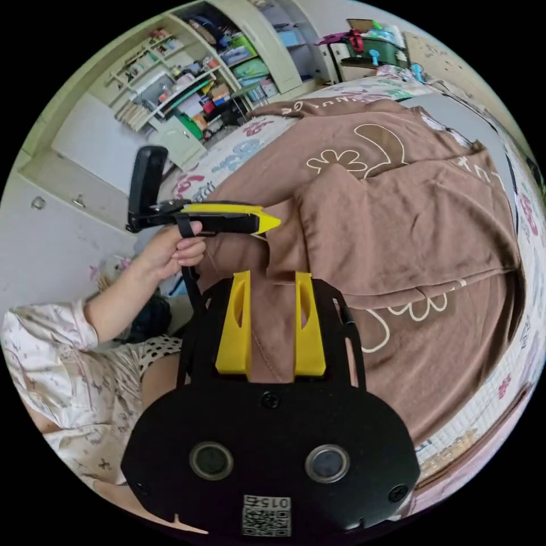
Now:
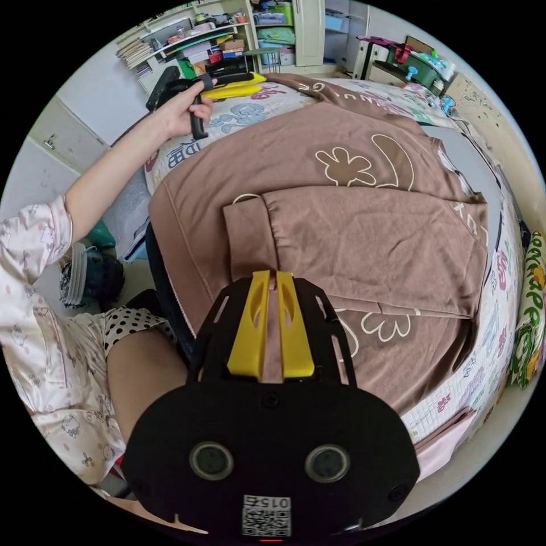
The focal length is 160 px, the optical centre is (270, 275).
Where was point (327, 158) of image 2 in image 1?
[318, 163]
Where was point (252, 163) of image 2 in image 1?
[256, 187]
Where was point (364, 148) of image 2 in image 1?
[349, 142]
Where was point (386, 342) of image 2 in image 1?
[421, 321]
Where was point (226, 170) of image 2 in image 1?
[237, 199]
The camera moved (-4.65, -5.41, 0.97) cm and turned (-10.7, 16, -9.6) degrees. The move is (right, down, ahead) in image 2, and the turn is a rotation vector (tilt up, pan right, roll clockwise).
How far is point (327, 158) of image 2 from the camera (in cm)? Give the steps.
Same point in image 1: (318, 163)
Lens distortion: too large to triangulate
Depth ≈ 27.7 cm
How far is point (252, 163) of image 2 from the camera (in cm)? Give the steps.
Same point in image 1: (256, 187)
Lens distortion: too large to triangulate
Depth ≈ 29.0 cm
